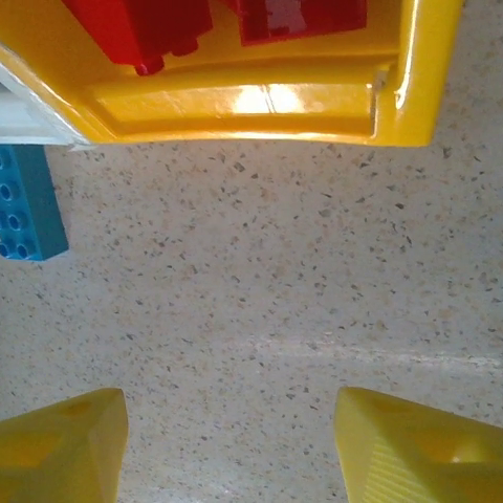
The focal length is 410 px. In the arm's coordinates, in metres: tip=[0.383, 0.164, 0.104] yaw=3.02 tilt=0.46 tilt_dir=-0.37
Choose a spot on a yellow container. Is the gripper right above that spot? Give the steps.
Yellow container: pixel (363, 86)
Where the gripper would land: (325, 269)
Offset right in the image ≈ 0.016 m
Offset up in the image ≈ 0.068 m
Image right, in the arm's axes = (cos(yaw), sin(yaw)) = (cos(3.02), sin(3.02)) = (-0.993, 0.121)
Image up, in the arm's axes = (-sin(yaw), cos(yaw)) = (-0.121, -0.993)
Move = offset right × image right + offset up × image up = 0.016 × (-0.993, 0.121) + 0.068 × (-0.121, -0.993) = (-0.024, -0.066) m
Goal = tip + move = (0.383, 0.164) + (-0.024, -0.066) = (0.359, 0.098) m
Length of the move = √((-0.024)² + (-0.066)²) = 0.070 m
Lined up (within 0.02 m)? 0.070 ≥ 0.02, so no
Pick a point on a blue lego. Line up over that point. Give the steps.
Blue lego: pixel (18, 191)
Where the gripper would land: (325, 269)
Offset right in the image ≈ -0.153 m
Offset up in the image ≈ 0.026 m
Image right, in the arm's axes = (cos(yaw), sin(yaw)) = (cos(3.02), sin(3.02)) = (-0.993, 0.121)
Image up, in the arm's axes = (-sin(yaw), cos(yaw)) = (-0.121, -0.993)
Move = offset right × image right + offset up × image up = -0.153 × (-0.993, 0.121) + 0.026 × (-0.121, -0.993) = (0.149, -0.044) m
Goal = tip + move = (0.383, 0.164) + (0.149, -0.044) = (0.532, 0.120) m
Length of the move = √(0.149² + (-0.044)²) = 0.155 m
Lined up to begin with (within 0.02 m)? 0.155 ≥ 0.02, so no
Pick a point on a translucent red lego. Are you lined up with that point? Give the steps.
Translucent red lego: pixel (267, 20)
Where the gripper would land: (325, 269)
Offset right in the image ≈ -0.009 m
Offset up in the image ≈ 0.084 m
Image right, in the arm's axes = (cos(yaw), sin(yaw)) = (cos(3.02), sin(3.02)) = (-0.993, 0.121)
Image up, in the arm's axes = (-sin(yaw), cos(yaw)) = (-0.121, -0.993)
Move = offset right × image right + offset up × image up = -0.009 × (-0.993, 0.121) + 0.084 × (-0.121, -0.993) = (-0.001, -0.085) m
Goal = tip + move = (0.383, 0.164) + (-0.001, -0.085) = (0.382, 0.079) m
Length of the move = √((-0.001)² + (-0.085)²) = 0.085 m
Lined up (within 0.02 m)? 0.085 ≥ 0.02, so no
